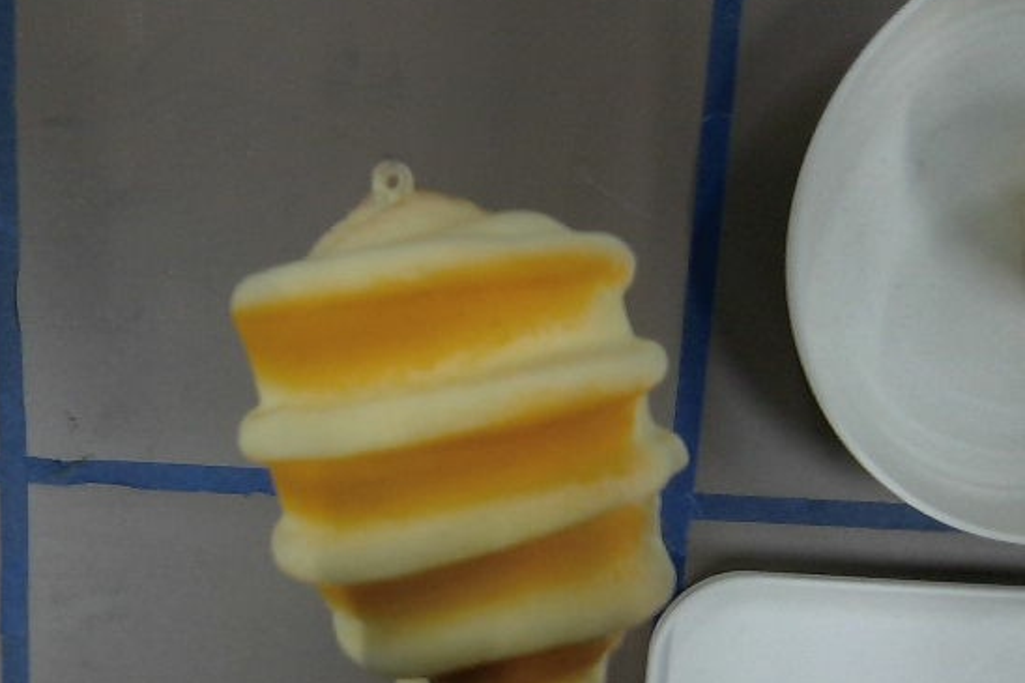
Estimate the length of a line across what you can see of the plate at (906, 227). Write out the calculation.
Actual span ≈ 15.6 cm
Opposite edges: (906, 6), (906, 500)
Apparent span = 500 − 6 = 494 px
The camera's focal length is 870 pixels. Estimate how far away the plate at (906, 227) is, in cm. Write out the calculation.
Depth = focal length × actual span ÷ apparent span = 870 × 15.6 ÷ 494 = 27.5 cm
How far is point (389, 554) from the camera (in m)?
0.114
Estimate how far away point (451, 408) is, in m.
0.112
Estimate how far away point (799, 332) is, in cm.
28.1
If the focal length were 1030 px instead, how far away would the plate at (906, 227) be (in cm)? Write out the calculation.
Depth = focal length × actual span ÷ apparent span = 1030 × 15.6 ÷ 494 = 32.5 cm
